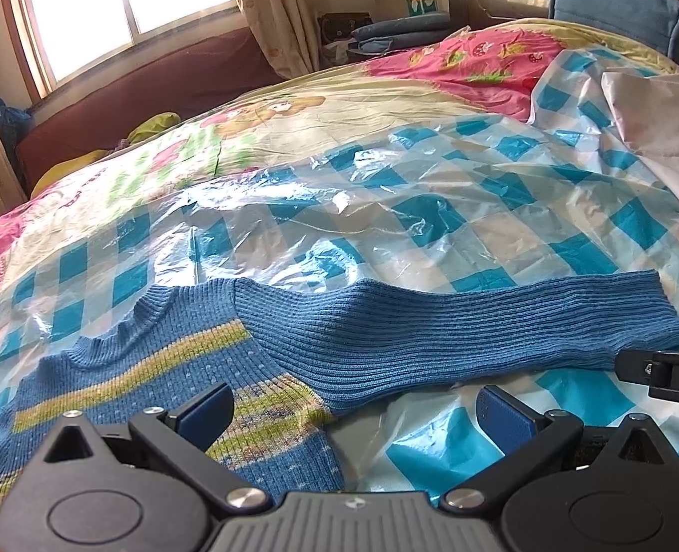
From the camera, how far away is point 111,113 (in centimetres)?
167.8

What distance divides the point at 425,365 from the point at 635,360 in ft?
0.42

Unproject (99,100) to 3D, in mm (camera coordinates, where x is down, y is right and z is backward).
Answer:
(-1017, -1367, -1631)

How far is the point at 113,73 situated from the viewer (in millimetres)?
1674

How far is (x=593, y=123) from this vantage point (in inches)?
17.64

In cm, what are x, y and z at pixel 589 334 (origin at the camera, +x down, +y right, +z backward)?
(4.0, 18.3, -22.7)

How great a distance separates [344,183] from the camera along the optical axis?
0.45 m

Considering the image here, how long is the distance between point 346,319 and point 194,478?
19.9 centimetres

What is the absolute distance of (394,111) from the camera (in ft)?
2.17

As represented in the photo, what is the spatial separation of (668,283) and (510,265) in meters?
0.17

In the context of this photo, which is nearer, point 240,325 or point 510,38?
point 240,325

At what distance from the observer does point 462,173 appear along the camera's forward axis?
1.325ft

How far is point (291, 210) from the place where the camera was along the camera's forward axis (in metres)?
0.41

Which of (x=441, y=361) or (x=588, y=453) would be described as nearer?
(x=588, y=453)

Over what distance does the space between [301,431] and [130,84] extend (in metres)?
2.19

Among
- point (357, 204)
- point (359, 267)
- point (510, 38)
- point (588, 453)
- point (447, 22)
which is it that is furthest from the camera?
point (447, 22)

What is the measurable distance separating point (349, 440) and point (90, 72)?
2466 millimetres

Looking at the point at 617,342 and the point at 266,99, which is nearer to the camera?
the point at 617,342

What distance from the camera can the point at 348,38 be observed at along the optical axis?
67.62 inches

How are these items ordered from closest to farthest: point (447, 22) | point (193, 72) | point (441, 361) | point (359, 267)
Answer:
point (441, 361)
point (359, 267)
point (447, 22)
point (193, 72)

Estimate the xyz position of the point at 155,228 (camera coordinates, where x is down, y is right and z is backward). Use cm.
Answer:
(-6.8, -25.5, -47.3)

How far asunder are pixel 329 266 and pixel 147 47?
7.252 feet

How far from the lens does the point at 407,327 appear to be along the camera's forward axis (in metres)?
0.26
